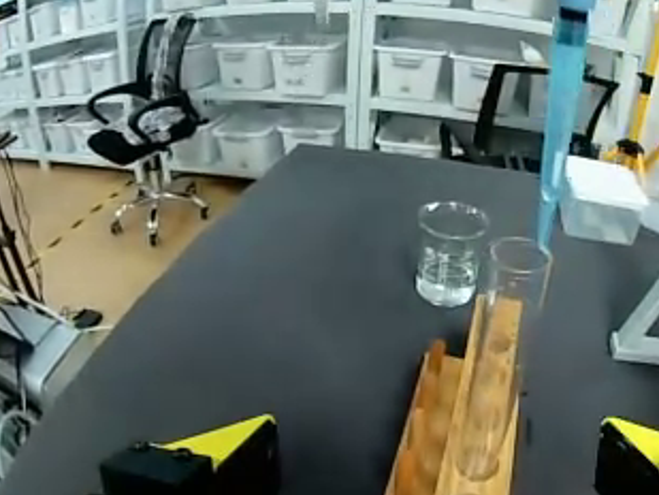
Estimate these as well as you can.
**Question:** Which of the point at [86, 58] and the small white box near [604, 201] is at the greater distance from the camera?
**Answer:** point at [86, 58]

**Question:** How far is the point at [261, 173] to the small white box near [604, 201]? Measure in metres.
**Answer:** 1.944

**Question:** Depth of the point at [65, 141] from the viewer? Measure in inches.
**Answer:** 109.0

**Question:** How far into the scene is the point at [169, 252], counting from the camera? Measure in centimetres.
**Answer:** 191.7

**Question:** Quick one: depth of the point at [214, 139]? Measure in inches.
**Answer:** 89.8

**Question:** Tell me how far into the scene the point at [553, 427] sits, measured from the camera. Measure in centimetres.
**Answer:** 29.0

